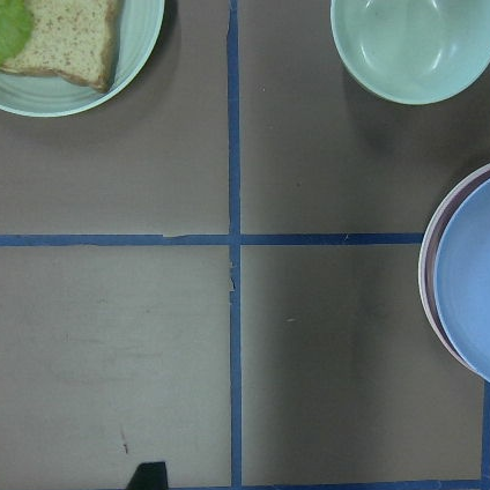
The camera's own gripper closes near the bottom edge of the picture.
The alignment correction needed for the cream-white plate located at column 37, row 97 in the gripper frame is 0.223 metres to the left and 0.179 metres up.
The approach-axis offset between the TCP and the cream-white plate located at column 37, row 97 is 0.311 metres.
